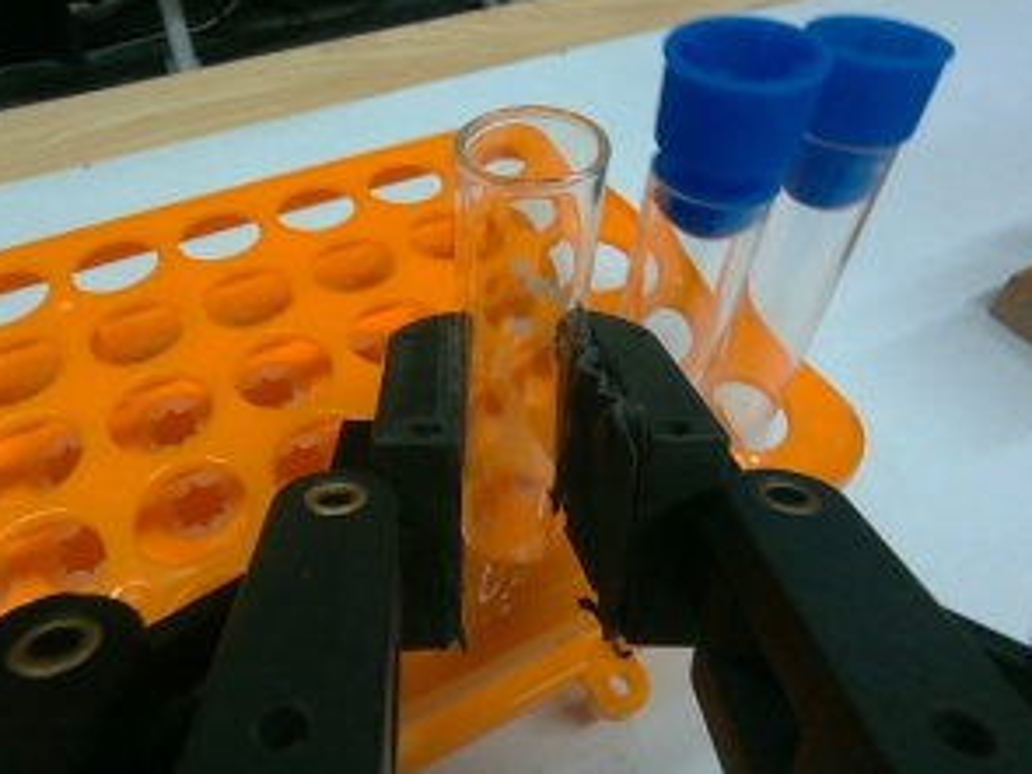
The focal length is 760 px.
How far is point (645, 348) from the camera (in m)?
0.086
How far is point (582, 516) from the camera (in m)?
0.087
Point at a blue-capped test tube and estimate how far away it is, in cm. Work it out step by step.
Pixel: (746, 64)
Edge pixels: (644, 323), (761, 19)
Span in pixels = √((761 - 644)² + (323 - 19)²) = 326 px
Physical span ≈ 3.4 cm
Depth = focal length × physical span / span in pixels = 760 × 3.4 / 326 = 7.9 cm
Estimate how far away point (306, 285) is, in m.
0.157
